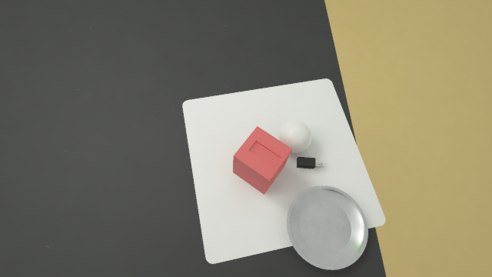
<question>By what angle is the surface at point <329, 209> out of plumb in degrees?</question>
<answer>90 degrees</answer>
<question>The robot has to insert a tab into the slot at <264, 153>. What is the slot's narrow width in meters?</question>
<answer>0.020 m</answer>
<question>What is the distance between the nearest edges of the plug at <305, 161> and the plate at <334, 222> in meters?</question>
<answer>0.034 m</answer>
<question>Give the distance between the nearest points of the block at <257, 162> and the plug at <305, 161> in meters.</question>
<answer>0.022 m</answer>
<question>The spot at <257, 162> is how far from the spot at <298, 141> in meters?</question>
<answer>0.093 m</answer>
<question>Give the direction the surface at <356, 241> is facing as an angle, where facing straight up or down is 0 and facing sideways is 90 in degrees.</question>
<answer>26 degrees</answer>
